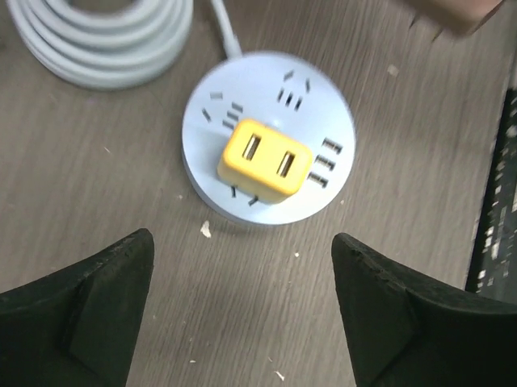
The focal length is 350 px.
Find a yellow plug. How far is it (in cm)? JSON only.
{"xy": [265, 164], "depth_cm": 16.2}
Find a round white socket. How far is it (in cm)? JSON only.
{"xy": [265, 86], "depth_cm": 21.6}
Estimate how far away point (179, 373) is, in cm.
21.6
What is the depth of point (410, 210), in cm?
25.4
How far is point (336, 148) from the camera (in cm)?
22.1
